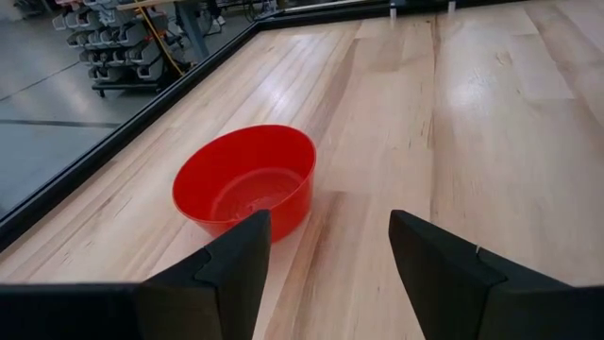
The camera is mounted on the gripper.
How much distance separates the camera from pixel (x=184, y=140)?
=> 40.0 cm
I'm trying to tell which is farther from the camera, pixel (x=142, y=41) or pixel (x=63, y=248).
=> pixel (x=142, y=41)
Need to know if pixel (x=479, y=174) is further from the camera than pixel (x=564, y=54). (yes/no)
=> no
